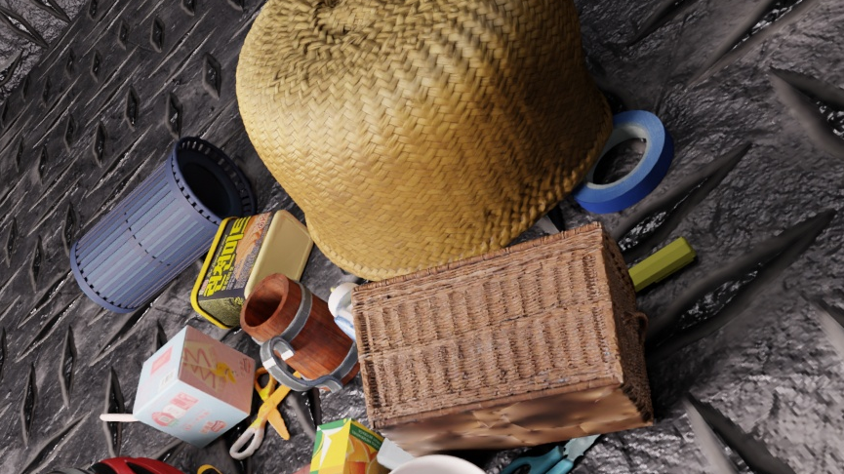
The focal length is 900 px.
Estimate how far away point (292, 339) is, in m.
0.832
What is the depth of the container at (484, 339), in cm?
64.5
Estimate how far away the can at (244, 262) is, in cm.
105.4
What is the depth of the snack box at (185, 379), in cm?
98.1
